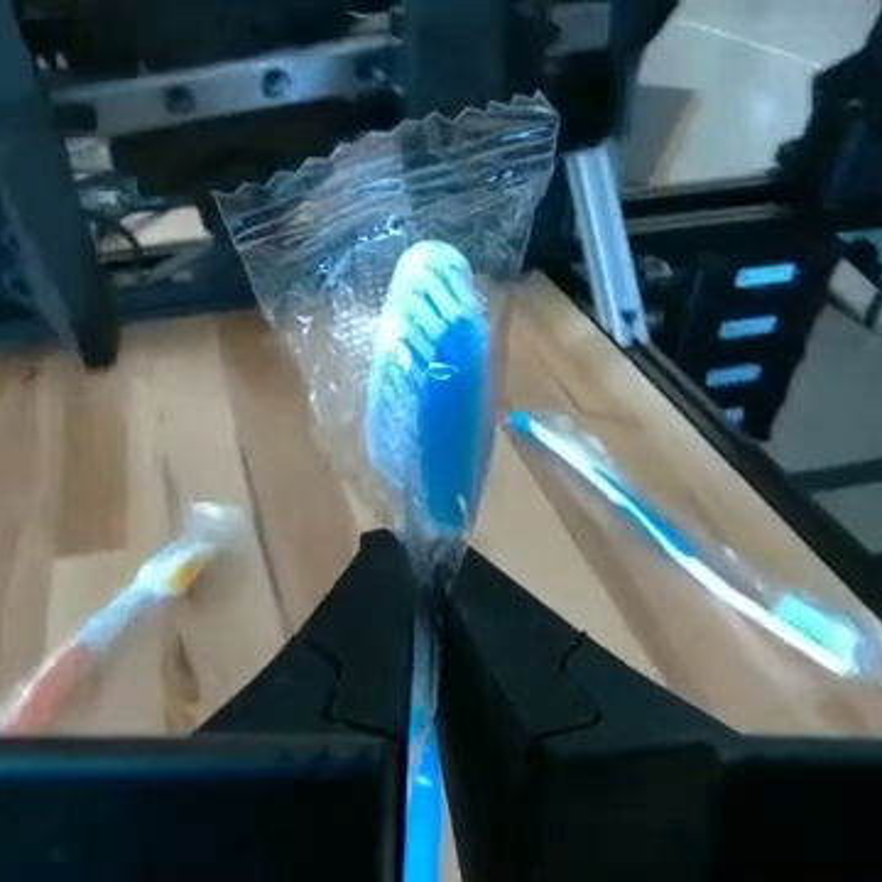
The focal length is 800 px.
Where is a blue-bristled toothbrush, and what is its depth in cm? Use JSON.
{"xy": [826, 635], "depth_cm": 27.8}
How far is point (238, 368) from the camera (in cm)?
46.1
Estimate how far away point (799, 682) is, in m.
0.280
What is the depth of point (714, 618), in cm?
30.5
